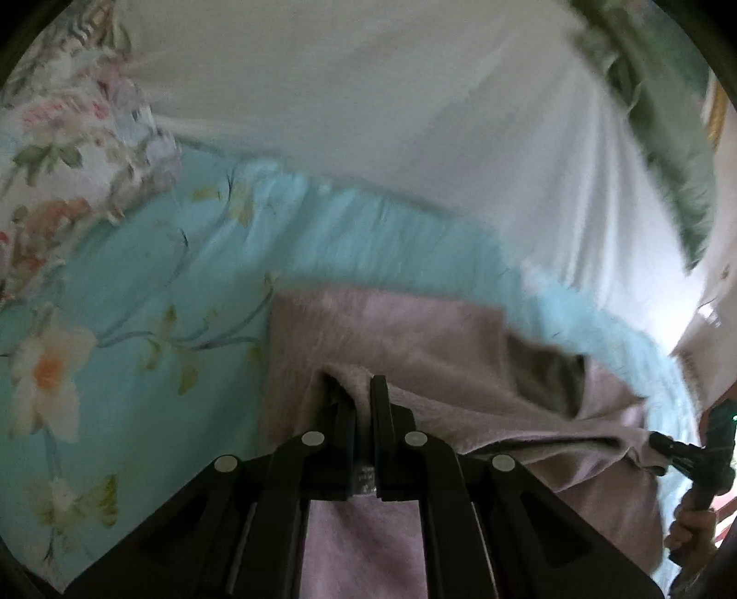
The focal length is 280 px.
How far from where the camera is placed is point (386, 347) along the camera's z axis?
178 mm

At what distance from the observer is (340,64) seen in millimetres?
192

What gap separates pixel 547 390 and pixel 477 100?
0.284 m

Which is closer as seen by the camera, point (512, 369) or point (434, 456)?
point (434, 456)

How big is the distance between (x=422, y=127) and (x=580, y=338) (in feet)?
1.075

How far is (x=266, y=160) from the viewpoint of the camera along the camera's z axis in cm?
26.1

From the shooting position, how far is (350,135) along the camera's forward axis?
249 millimetres

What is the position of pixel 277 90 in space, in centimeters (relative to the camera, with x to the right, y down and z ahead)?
(-8.4, -21.8, 21.2)

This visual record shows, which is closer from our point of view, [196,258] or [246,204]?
[196,258]

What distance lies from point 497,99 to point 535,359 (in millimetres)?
258

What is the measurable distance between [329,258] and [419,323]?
0.087 metres

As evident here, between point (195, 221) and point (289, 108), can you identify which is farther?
point (289, 108)

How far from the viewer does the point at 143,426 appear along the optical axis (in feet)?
0.376

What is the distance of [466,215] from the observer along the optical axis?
11.98 inches

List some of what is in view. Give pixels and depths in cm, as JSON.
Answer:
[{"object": "blue flowered bed sheet", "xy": [137, 377], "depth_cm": 12.8}]

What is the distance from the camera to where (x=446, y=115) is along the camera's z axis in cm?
22.3

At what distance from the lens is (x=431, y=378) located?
0.577 feet

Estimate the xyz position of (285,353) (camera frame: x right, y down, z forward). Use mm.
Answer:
(-44, 25, 157)
